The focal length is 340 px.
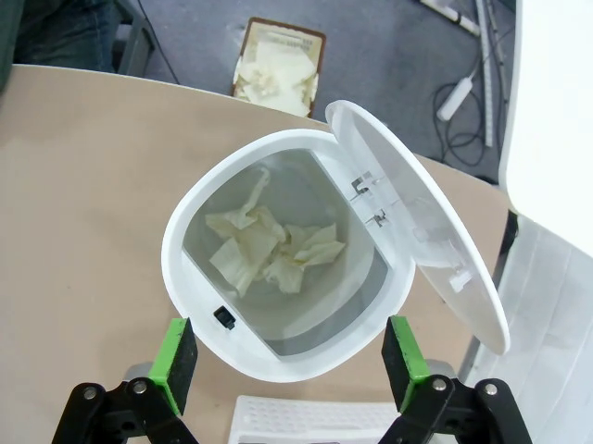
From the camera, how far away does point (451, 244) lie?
0.280 feet

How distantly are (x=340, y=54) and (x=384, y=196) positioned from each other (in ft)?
3.885

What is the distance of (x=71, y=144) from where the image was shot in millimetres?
254

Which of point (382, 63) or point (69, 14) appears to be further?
point (382, 63)

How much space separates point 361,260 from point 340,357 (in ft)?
0.260

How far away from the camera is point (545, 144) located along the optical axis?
0.374 m

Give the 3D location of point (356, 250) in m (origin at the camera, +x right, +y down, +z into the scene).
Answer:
(0.044, 0.015, 0.246)

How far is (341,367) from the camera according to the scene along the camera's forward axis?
34.1cm

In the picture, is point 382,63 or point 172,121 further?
point 382,63

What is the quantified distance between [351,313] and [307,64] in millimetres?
961

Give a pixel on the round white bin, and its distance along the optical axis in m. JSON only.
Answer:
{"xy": [199, 306], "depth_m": 0.169}

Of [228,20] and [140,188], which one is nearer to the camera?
[140,188]

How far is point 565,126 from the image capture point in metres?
0.383

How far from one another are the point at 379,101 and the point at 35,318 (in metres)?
1.249

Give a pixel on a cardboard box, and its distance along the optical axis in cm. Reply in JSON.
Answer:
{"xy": [279, 65], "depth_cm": 96.7}

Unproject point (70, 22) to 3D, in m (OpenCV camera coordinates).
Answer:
(-0.385, -0.356, 0.399)

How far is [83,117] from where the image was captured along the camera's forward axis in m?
0.253

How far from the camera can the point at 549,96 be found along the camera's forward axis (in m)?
0.369

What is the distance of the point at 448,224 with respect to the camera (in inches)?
3.01
